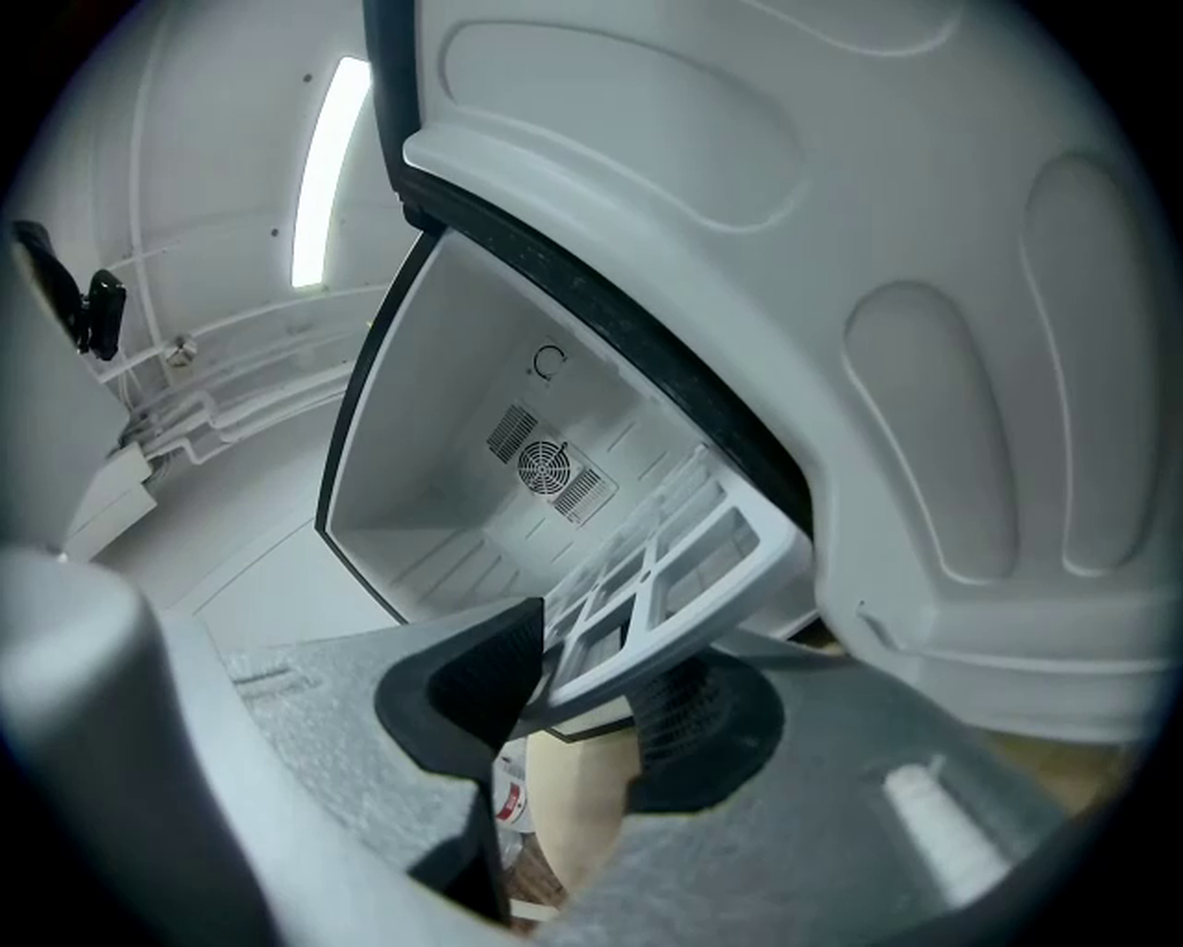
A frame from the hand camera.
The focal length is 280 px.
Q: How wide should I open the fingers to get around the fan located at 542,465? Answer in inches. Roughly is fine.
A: 3 inches
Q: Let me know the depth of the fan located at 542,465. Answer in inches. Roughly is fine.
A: 16 inches
